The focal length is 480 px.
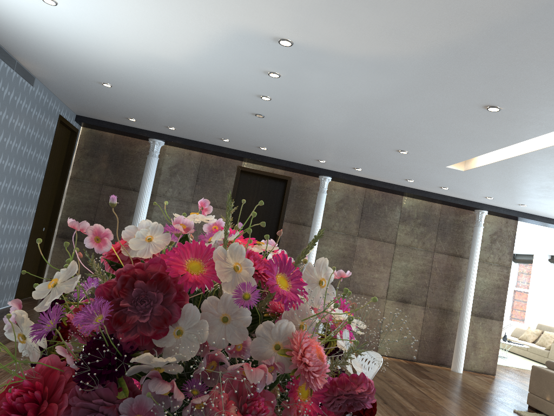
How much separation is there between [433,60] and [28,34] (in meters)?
3.69

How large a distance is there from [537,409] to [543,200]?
9.91 ft

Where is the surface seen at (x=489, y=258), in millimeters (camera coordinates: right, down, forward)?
(3965, 942, 8935)

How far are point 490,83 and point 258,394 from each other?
3.70m

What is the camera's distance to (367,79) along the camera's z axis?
404 cm

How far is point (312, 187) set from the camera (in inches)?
339

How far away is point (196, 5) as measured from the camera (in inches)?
131

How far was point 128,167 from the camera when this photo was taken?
821cm

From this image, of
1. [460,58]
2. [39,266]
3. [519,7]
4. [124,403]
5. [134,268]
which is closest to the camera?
[124,403]

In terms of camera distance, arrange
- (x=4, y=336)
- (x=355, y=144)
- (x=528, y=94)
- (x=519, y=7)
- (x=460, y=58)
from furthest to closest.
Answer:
(x=355, y=144) → (x=4, y=336) → (x=528, y=94) → (x=460, y=58) → (x=519, y=7)

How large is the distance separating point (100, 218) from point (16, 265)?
1725 millimetres

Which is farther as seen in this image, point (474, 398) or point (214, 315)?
point (474, 398)

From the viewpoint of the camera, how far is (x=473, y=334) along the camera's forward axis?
8789 millimetres

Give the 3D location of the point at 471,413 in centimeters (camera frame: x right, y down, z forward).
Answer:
(232, 245, 573)

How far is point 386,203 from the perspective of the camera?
28.7 feet

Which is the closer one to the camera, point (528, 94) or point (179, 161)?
point (528, 94)

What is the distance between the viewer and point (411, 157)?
20.8ft

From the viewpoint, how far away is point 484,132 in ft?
15.7

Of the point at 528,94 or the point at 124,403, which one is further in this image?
the point at 528,94

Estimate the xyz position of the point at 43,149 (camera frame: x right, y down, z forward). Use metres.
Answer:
(-3.26, -0.82, 6.69)

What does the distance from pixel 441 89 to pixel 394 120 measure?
102cm

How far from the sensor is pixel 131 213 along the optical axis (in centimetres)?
816

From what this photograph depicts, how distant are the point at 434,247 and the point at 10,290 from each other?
6.92 metres
